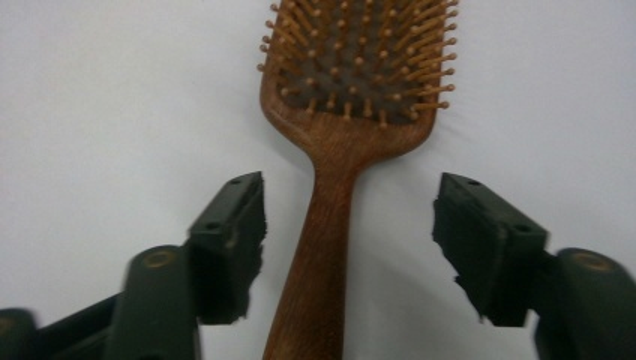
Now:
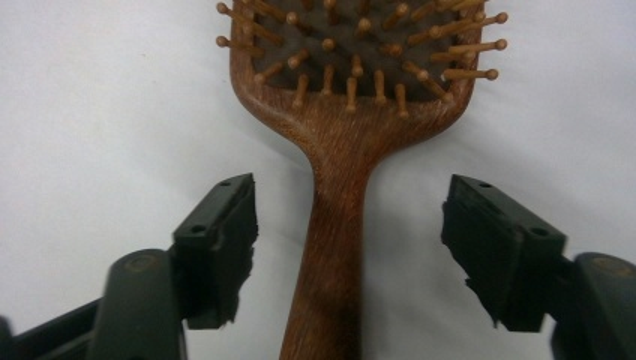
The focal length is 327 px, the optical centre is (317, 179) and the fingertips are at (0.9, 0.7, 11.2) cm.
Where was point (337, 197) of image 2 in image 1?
[331, 188]
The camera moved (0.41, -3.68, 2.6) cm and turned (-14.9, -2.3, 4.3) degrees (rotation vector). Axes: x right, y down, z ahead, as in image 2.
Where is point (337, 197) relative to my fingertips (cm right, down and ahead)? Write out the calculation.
In image 1: (331, 188)
Lens distortion: small
Without the rotation = (331, 188) rotated by (14.9, 2.3, -4.3) degrees = (342, 100)
Shift in y = 100 - 197 = -97 px
Pixels from centre = 100 - 179 = -79 px
Depth = (focal length * move down - pixels from centre * move ahead) / shift = (327 * (-3.68) - (-79) * 2.6) / (-97) = (-1203.36 - (-205.4)) / (-97) = -997.96 / (-97) = 10.3 cm
Right of the camera = (x - centre x) * depth / focal length = (337 - 317) * 10.3 / 327 = 0.6 cm
Down from the camera = (y - centre y) * depth / focal length = (197 - 179) * 10.3 / 327 = 0.6 cm
Offset = (right, down, depth) - fingertips = (0.6, 0.6, 10.3) - (0.9, 0.7, 11.2) = (-0.3, -0.1, -0.9) cm
Between the fingers? yes
